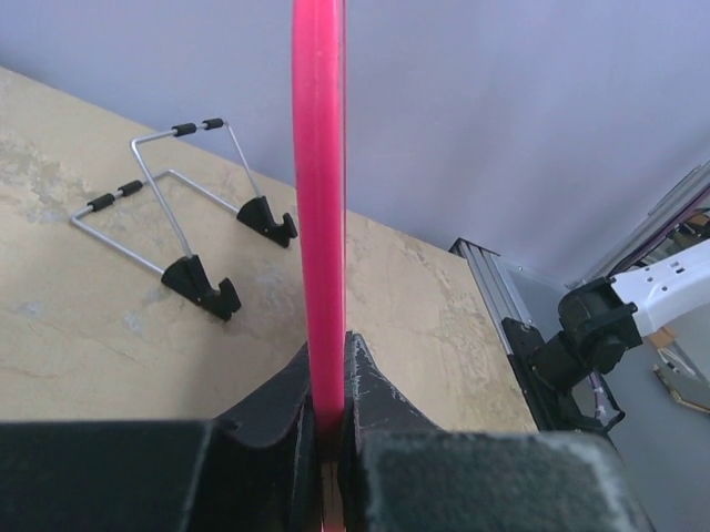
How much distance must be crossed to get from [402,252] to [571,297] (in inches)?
9.76

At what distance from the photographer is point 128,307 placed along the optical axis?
0.357 metres

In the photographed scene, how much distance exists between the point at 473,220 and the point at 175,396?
58.7cm

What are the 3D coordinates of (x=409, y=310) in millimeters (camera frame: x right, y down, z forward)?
(62, 53, 561)

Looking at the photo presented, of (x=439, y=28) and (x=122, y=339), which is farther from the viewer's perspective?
(x=439, y=28)

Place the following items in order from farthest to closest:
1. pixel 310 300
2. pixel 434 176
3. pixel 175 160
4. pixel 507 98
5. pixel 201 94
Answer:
1. pixel 434 176
2. pixel 507 98
3. pixel 201 94
4. pixel 175 160
5. pixel 310 300

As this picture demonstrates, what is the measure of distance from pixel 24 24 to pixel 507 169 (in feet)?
2.250

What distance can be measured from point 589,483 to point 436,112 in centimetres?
65.6

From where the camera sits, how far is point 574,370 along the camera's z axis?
1.767 feet

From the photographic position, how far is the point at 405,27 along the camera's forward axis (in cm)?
55.7

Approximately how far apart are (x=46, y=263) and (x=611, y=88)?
733 millimetres

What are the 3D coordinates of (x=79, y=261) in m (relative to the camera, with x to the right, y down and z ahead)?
(-0.242, -0.007, 0.366)

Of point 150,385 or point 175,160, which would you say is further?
point 175,160

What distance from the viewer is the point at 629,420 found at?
61.9cm

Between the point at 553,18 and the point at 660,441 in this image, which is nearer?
the point at 553,18

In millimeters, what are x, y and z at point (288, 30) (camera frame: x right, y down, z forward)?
(-93, -303, 543)

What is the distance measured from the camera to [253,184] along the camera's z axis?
21.49 inches

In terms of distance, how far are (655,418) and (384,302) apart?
0.478 m

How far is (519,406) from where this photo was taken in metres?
0.528

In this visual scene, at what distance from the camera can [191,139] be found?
1.985 ft

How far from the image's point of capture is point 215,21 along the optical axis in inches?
20.91

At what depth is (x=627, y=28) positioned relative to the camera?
0.578 m

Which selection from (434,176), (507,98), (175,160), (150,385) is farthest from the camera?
(434,176)
